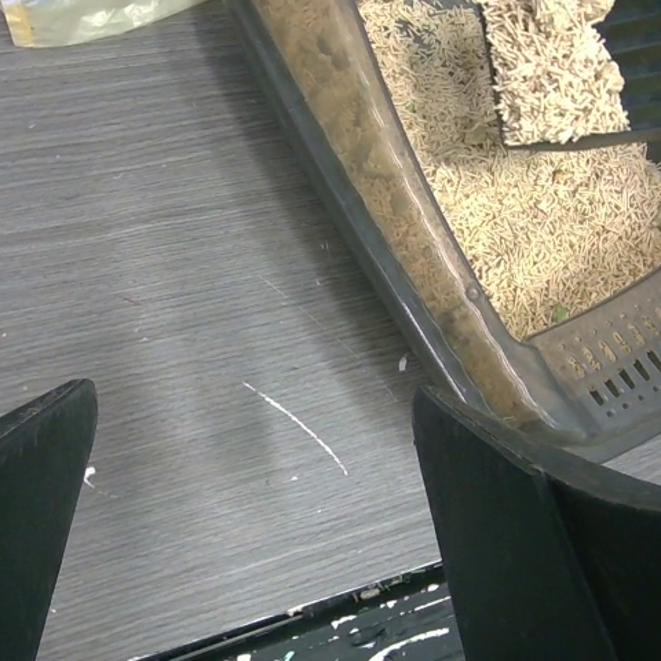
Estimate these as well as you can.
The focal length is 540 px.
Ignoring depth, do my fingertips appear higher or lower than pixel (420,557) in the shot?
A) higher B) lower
A
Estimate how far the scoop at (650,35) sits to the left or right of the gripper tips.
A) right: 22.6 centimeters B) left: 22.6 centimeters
A
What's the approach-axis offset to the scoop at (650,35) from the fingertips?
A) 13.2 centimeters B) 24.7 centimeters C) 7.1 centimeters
B
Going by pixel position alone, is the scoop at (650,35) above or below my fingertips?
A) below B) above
B
